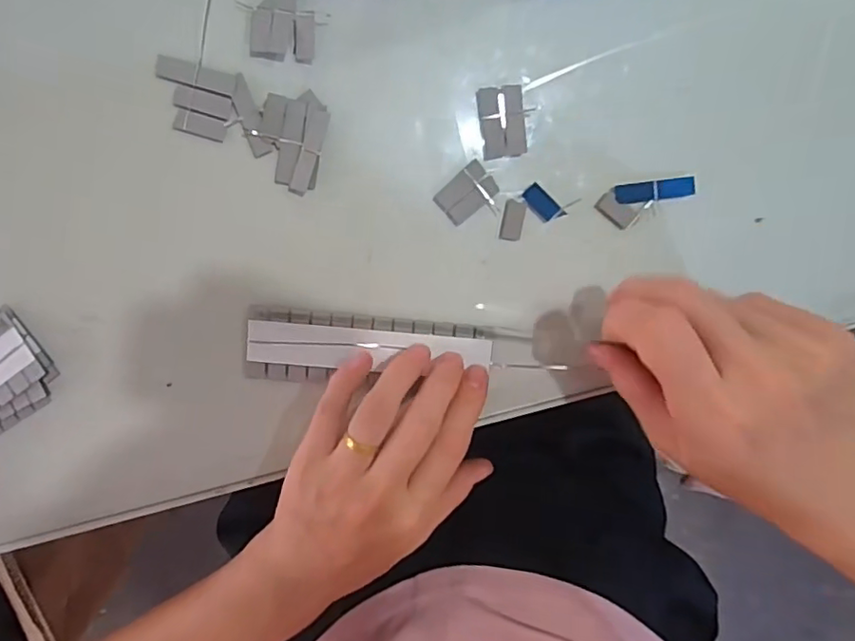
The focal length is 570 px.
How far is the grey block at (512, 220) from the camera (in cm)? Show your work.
Edges: (517, 199), (507, 241)
Real size: about 2.2 cm
Apparent size = sqrt((517 - 507)^2 + (241 - 199)^2) = 43 px
Distance = focal length * real size / apparent size = 570 * 2.2 / 43 = 29.2 cm
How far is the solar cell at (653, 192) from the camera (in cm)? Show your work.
Edges: (614, 197), (695, 186)
Real size: about 4.0 cm
Apparent size = sqrt((695 - 614)^2 + (197 - 186)^2) = 82 px
Distance = focal length * real size / apparent size = 570 * 4.0 / 82 = 27.8 cm
